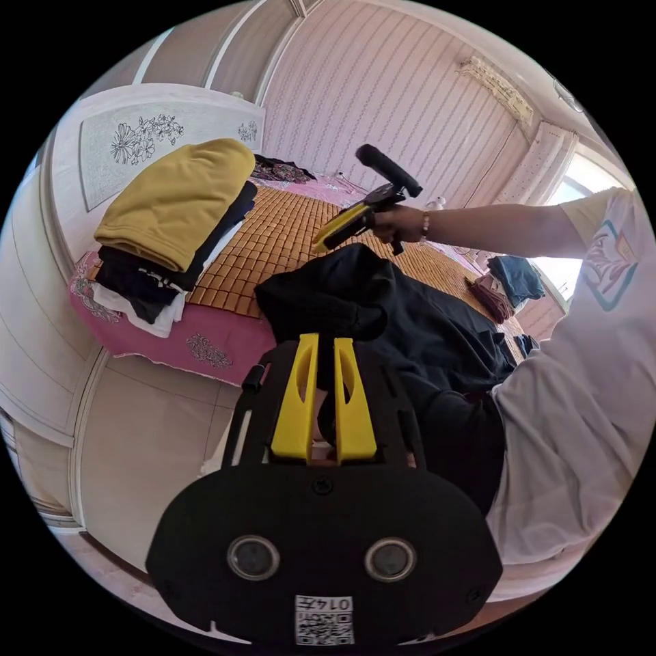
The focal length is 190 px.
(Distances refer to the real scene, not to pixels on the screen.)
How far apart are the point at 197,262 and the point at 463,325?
703mm

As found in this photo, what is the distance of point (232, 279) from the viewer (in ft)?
1.14

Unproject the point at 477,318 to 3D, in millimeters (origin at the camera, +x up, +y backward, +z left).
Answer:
(68, -622, -576)

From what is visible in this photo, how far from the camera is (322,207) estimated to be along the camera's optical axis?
78.1cm

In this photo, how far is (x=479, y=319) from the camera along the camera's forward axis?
0.62 meters

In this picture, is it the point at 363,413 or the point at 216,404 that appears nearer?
the point at 363,413

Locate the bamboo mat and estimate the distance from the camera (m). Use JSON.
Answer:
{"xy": [287, 225], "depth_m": 0.552}

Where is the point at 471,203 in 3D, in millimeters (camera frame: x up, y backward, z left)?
(1573, -1591, -1683)

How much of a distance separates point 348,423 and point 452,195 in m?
2.62

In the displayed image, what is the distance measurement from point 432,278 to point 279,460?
83.8cm

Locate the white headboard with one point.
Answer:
(136, 137)

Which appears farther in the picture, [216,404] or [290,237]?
[216,404]

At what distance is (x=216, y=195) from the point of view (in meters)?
0.24

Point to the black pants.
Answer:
[410, 321]

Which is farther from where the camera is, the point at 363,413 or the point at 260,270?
the point at 260,270

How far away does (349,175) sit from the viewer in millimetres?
1560

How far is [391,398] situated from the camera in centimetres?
7.9

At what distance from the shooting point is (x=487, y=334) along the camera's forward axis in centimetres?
53.5

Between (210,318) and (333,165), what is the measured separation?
203.7 centimetres

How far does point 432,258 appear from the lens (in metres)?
0.88
